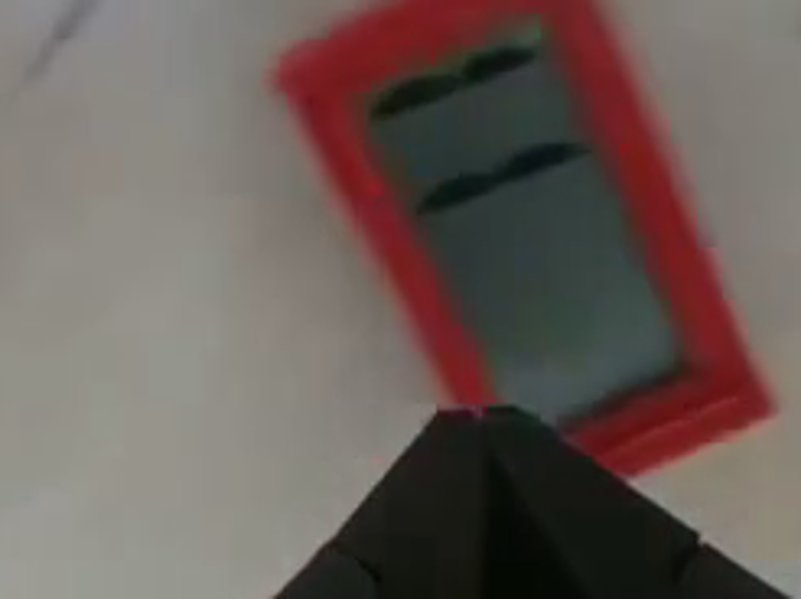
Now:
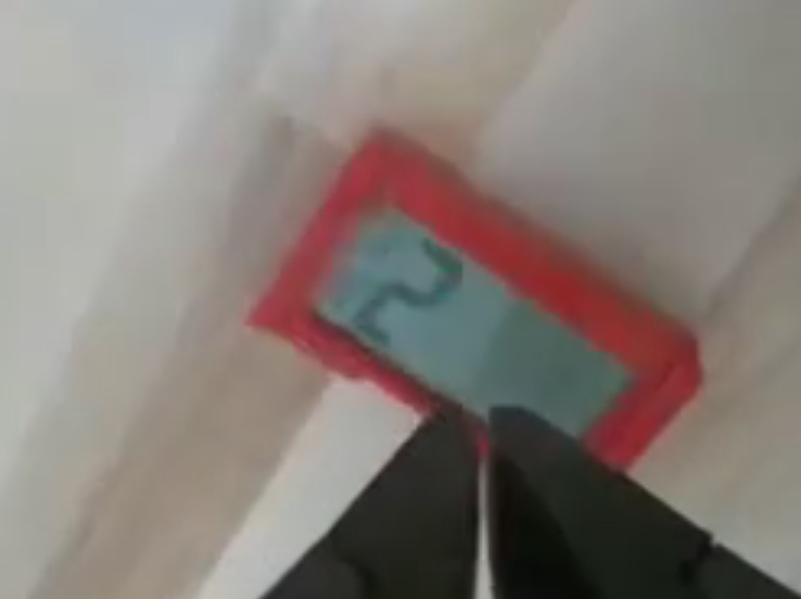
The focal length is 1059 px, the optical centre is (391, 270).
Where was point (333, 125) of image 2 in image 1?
hidden
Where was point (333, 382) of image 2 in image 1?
out of view
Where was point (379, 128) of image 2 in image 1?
hidden
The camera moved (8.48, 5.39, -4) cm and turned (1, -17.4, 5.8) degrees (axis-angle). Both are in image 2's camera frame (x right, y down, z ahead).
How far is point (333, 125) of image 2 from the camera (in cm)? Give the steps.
In image 1: hidden, so can't triangulate
Depth ≈ 16.6 cm
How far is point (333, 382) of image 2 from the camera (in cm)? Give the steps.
In image 1: out of view, so can't triangulate
Depth ≈ 17.9 cm
